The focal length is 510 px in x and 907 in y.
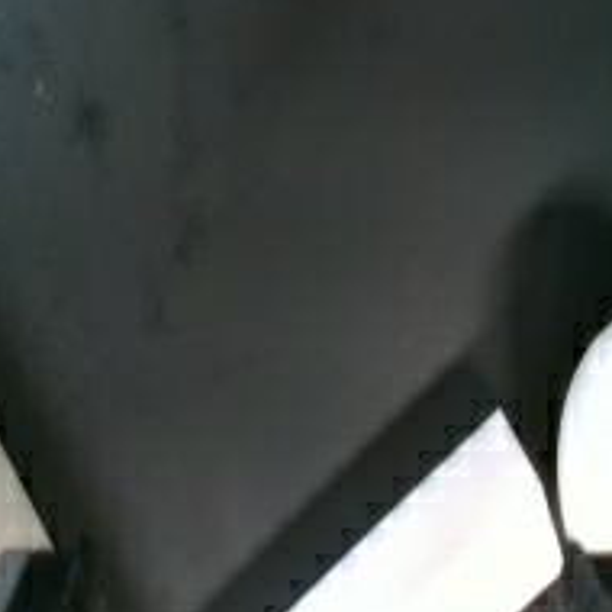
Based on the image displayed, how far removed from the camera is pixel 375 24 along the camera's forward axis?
15.8 cm

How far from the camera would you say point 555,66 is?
6.46 inches

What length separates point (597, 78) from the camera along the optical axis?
0.166m

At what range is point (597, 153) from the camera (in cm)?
17.0

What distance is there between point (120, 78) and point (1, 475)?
0.088 m

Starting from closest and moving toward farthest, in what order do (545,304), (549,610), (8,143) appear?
(8,143)
(545,304)
(549,610)

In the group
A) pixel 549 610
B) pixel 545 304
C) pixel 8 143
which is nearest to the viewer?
pixel 8 143

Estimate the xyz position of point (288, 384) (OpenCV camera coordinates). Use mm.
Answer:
(-6, 16, 178)

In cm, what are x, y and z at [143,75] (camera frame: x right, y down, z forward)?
(-5.0, -4.0, 15.6)

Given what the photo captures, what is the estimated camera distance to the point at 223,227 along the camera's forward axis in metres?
0.167

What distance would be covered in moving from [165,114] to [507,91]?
4.26 inches

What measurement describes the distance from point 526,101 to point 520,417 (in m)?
0.063

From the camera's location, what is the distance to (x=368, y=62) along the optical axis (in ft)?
0.526

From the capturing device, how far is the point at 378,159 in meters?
0.166

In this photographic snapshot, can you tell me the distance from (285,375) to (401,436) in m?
0.044

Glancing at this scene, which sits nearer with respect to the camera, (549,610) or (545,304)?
(545,304)

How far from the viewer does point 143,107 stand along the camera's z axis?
158mm

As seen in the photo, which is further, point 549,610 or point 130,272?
point 549,610

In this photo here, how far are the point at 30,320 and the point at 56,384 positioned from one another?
0.048 feet

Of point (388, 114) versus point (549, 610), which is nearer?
point (388, 114)

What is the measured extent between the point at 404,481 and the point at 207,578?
0.250 ft

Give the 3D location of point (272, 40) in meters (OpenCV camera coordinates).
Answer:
(-0.010, -0.046, 0.157)

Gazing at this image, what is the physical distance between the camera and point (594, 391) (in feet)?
0.564
